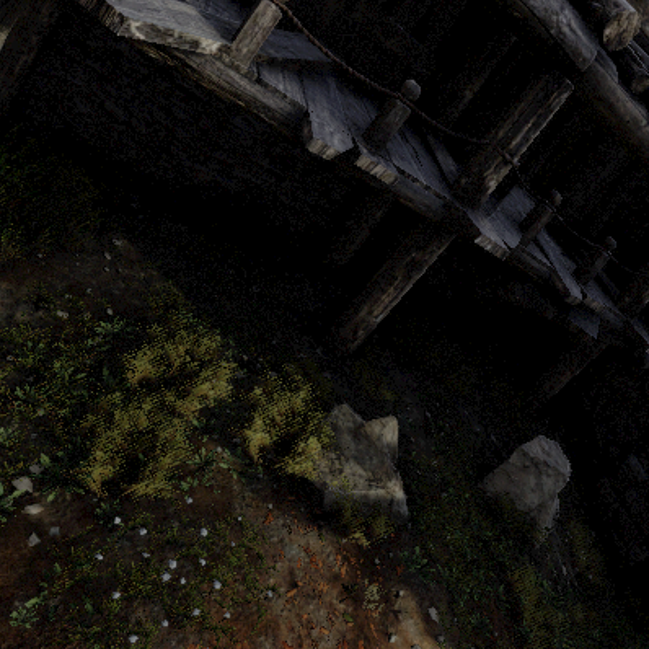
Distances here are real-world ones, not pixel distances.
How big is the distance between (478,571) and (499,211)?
4.16 m

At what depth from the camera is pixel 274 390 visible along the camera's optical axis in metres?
5.56

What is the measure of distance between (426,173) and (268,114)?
80.8 inches

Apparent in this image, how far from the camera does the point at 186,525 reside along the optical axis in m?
4.41

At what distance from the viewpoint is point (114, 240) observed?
6358 millimetres

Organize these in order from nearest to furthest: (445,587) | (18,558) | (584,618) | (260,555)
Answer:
(18,558)
(260,555)
(445,587)
(584,618)

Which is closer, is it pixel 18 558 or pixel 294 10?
pixel 18 558

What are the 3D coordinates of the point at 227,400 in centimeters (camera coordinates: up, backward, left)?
(-70, -554, 90)

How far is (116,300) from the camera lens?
5824 millimetres

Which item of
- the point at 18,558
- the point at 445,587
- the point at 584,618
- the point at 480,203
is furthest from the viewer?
the point at 584,618

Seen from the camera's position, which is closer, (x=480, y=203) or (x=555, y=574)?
(x=480, y=203)

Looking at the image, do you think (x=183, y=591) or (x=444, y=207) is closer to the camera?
(x=183, y=591)

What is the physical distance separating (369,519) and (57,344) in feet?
10.6

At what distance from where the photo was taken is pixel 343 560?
4864 mm

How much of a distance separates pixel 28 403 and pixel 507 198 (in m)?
6.29

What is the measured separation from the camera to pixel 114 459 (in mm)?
4612

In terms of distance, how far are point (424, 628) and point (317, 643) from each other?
1.16m

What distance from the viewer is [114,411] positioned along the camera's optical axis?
4608mm

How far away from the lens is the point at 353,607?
4.62 metres

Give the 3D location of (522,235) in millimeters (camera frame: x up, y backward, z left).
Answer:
(1188, -6513, -2655)

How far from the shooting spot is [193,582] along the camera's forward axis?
4.11m

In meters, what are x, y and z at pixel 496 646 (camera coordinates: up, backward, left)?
(-2.87, -5.02, -1.62)

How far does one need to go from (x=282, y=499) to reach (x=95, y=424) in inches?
66.4
